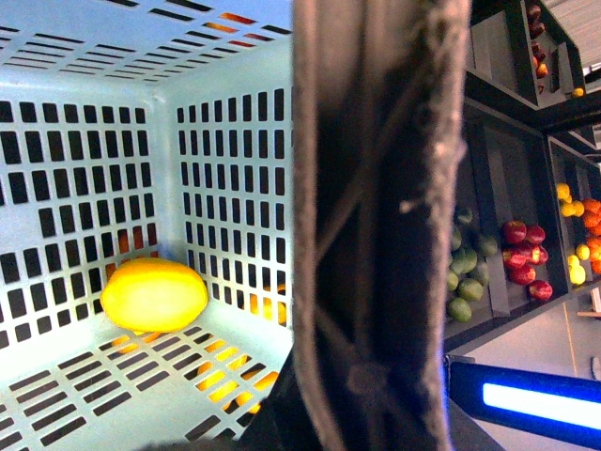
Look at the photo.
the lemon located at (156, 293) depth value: 279 mm
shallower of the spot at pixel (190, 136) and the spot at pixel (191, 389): the spot at pixel (191, 389)
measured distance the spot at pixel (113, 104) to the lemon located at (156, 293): 149 mm
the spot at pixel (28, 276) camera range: 264 mm
